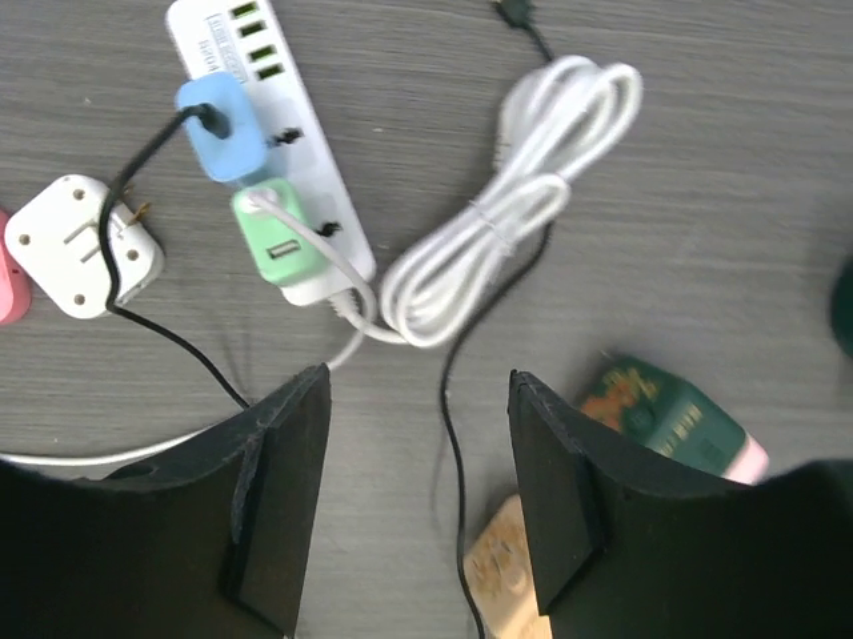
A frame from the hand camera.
> If you subtract the horizontal image position of the pink power strip located at (16, 298) from that of the plug located at (285, 258), measured from the left edge, is the result positive?
yes
> Reading the objects left to right like words in a sentence, does the plug located at (285, 258) come before or after the pink power strip located at (16, 298)?
after
